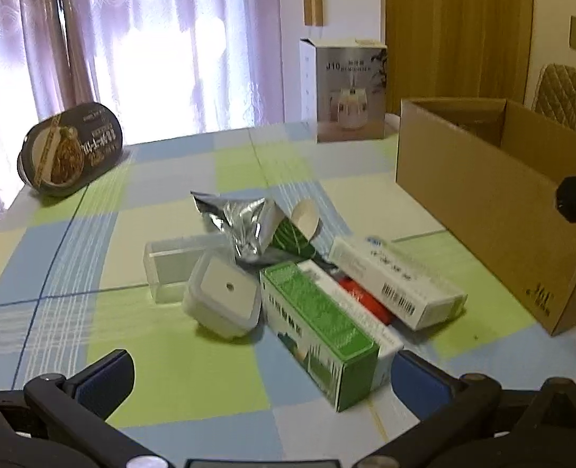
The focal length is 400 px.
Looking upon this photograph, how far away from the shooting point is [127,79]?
1357mm

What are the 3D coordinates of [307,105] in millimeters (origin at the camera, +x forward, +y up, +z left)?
(722, 243, -38)

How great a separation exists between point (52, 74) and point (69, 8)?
26.7 cm

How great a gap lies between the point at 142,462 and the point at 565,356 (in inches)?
14.46

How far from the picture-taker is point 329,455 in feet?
0.755

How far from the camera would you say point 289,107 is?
153.7cm

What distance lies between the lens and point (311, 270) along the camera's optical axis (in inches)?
13.46

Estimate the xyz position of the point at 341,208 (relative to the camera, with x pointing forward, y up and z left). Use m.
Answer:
(0.507, 0.033, -0.069)

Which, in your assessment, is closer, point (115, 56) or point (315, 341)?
point (315, 341)

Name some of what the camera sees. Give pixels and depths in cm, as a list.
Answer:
- table [176,376]: 28.8 cm

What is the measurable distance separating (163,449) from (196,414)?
0.037m

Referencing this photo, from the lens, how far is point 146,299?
1.198ft

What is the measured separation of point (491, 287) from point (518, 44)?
0.869 m

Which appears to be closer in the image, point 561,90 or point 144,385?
point 144,385

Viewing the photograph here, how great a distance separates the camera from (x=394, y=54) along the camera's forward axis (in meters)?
0.792

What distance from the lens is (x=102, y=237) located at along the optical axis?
459mm

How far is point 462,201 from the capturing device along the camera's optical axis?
1.377 feet
